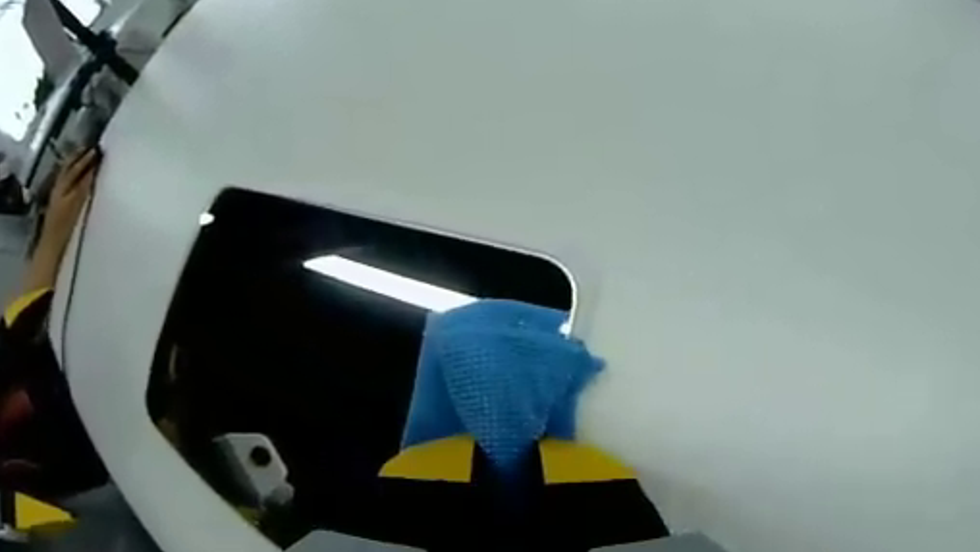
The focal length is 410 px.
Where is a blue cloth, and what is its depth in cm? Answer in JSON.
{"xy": [504, 377], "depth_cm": 10.5}
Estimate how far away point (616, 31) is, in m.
0.187
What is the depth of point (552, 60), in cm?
18.9
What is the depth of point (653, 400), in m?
0.124
